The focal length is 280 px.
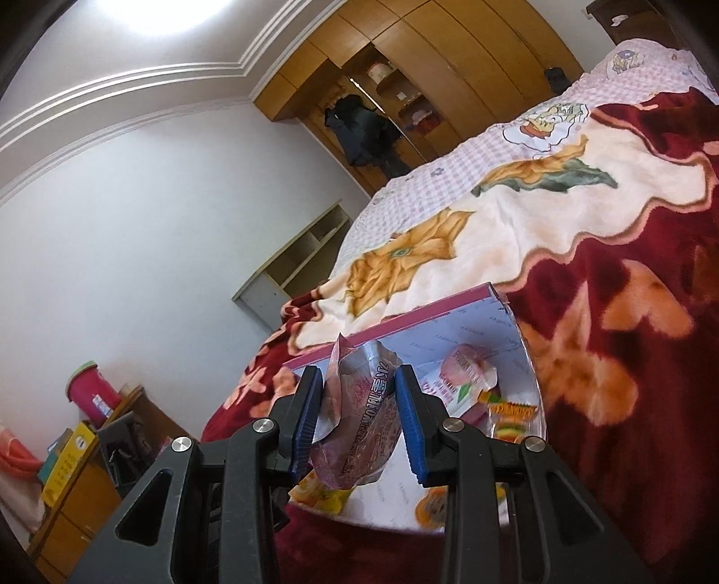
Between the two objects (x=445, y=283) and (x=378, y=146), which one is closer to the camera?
(x=445, y=283)

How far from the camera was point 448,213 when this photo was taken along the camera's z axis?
621 mm

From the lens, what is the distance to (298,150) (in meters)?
2.783

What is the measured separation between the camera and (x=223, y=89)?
197.1cm

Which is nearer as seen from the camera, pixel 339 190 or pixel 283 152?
pixel 283 152

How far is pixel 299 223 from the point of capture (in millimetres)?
2362

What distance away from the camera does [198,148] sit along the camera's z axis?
1.809 metres

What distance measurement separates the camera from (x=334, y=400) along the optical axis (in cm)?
10.6

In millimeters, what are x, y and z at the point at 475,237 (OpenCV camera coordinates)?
(201, -113, 445)

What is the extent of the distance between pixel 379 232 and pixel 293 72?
8.906 ft

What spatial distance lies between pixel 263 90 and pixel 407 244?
3202 mm

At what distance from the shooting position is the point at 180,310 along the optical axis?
1.378 metres

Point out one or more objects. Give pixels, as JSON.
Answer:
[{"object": "pink canister", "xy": [88, 397]}]

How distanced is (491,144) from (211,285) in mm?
1668

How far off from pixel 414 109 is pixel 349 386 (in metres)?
3.231

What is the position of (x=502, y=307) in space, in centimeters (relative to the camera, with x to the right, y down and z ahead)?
(10.9, 0.4, 19.4)

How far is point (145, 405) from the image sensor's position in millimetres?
976

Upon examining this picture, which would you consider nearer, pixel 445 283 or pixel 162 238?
pixel 445 283
